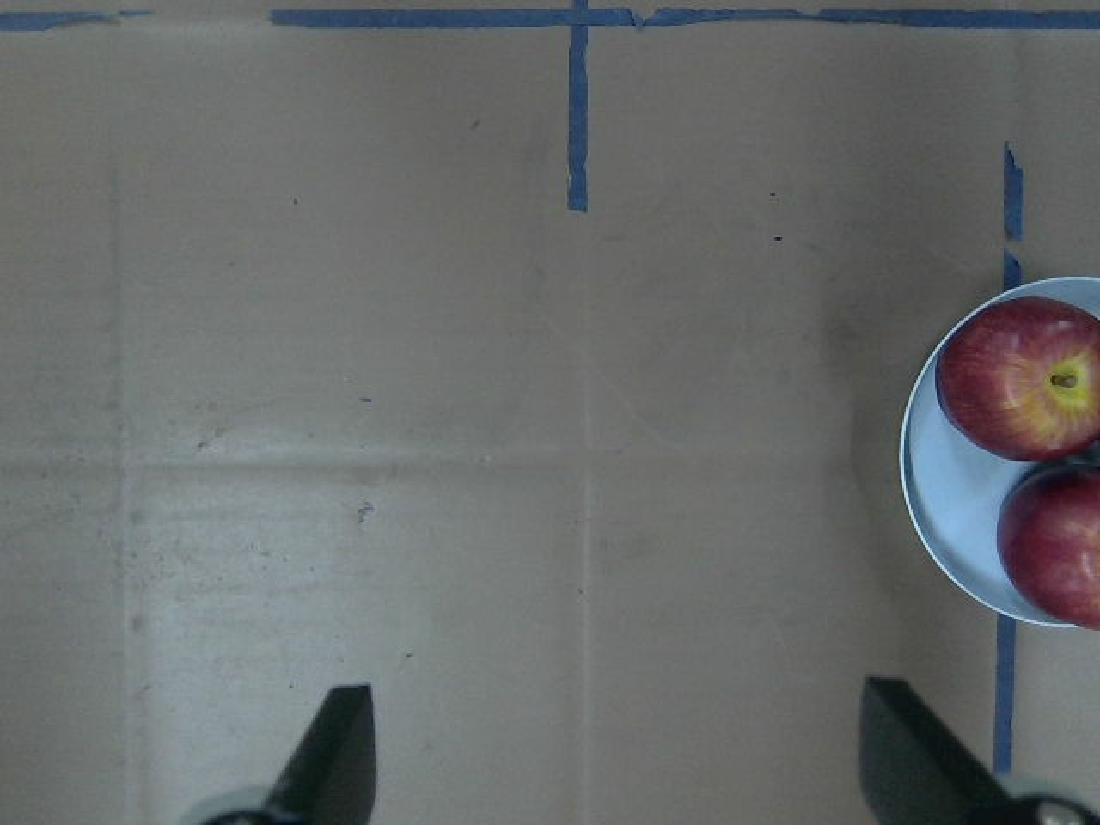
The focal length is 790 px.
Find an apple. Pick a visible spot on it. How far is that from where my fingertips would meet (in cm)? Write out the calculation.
Where the fingertips would meet: pixel (614, 705), depth ≈ 16.0 cm
Apple: pixel (1018, 370), depth ≈ 35.9 cm
Forward = object depth - fingertip depth = 35.9 - 16.0 = 19.9 cm
Right of the fingertips ≈ 19.7 cm
Down from the fingertips ≈ -7.7 cm
Distance = √(forward² + right² + down²) = √(19.9² + 19.7² + (-7.7)²) = 29.0 cm
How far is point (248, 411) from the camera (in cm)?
42.6
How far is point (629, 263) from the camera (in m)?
0.425
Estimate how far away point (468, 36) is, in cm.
42.1
